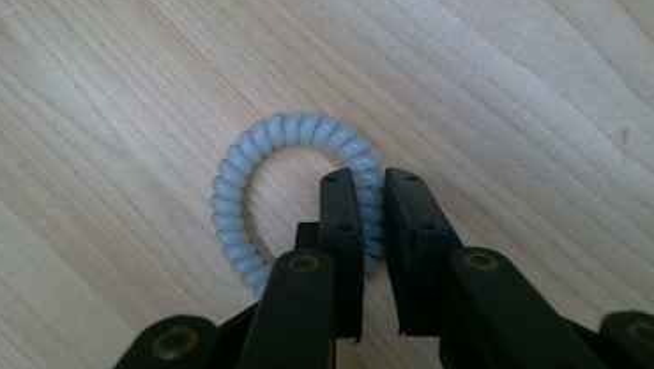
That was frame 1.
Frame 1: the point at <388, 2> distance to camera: 0.107 m
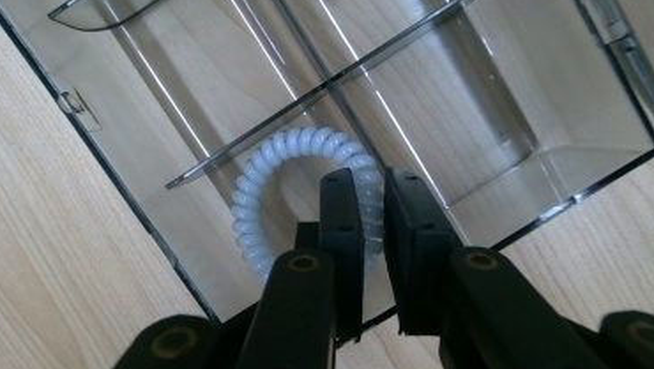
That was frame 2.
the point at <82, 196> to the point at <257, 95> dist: 0.075 m
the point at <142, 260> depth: 0.147 m
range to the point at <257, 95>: 0.137 m
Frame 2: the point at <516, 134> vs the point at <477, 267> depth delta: 0.072 m
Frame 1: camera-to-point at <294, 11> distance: 0.110 m
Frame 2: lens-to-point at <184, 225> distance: 0.144 m
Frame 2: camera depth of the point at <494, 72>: 0.135 m
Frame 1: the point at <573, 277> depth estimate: 0.108 m
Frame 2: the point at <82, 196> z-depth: 0.143 m
